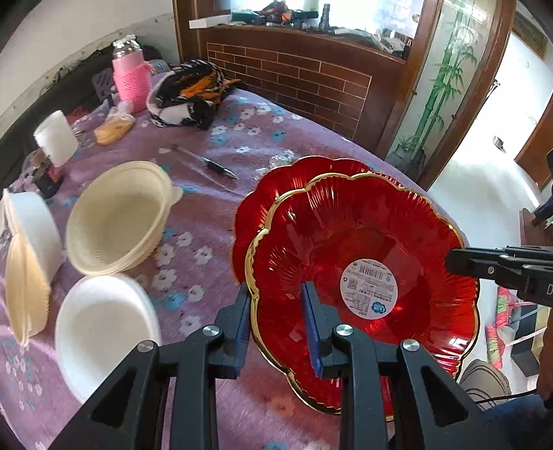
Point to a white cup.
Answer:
(56, 137)

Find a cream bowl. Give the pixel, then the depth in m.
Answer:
[119,218], 0.232 m

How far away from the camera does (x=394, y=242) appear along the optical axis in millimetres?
157

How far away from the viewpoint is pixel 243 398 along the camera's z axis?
0.142m

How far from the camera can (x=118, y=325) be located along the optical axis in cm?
16.8

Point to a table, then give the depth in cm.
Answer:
(223, 240), 22.7 cm

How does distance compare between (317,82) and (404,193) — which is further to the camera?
(317,82)

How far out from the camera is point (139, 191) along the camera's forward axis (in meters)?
0.241

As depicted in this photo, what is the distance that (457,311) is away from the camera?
111 millimetres

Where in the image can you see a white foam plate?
(101,330)

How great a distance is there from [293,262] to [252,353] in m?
0.100

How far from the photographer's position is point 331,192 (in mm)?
151

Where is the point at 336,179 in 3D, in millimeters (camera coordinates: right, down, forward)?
(42, -32, 150)

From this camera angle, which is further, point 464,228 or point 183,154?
point 464,228

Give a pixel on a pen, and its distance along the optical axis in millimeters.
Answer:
(208,164), 280 millimeters

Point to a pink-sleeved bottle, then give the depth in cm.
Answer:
[131, 78], 30.6 cm

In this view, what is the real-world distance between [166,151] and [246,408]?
13.47 inches

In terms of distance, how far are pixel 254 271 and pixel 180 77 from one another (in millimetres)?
384

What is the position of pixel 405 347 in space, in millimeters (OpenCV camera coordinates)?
(46, 44, 60)

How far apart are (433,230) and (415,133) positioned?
36.21 inches

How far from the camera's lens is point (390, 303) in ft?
0.436

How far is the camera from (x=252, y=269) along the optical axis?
0.110 m

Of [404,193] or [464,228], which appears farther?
[464,228]
